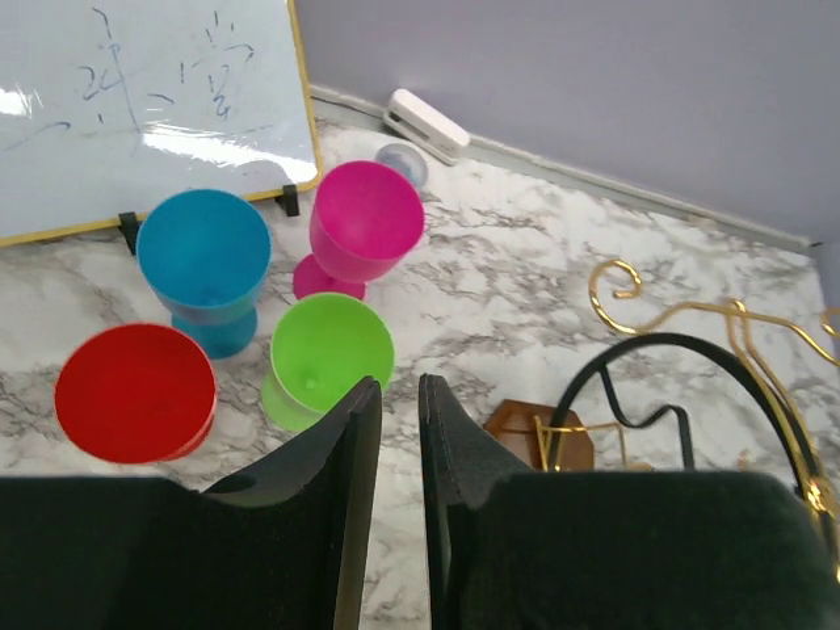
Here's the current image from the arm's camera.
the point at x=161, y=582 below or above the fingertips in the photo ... Below
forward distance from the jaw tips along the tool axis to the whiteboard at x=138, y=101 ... 34.2 cm
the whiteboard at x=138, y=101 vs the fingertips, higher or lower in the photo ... Higher
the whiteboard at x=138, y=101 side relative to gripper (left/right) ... Left
